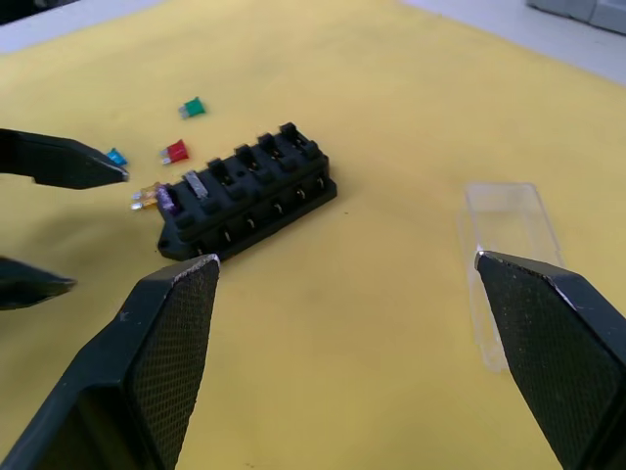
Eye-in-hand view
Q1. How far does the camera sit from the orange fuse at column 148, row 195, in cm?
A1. 23.5 cm.

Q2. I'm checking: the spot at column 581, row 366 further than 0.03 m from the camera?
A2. Yes.

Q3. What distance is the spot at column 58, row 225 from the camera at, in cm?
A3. 22.5 cm.

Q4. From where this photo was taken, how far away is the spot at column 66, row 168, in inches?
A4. 8.0 in.

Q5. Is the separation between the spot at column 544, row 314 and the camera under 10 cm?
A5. Yes.

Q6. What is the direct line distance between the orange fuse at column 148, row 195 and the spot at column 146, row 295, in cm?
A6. 18.2 cm.

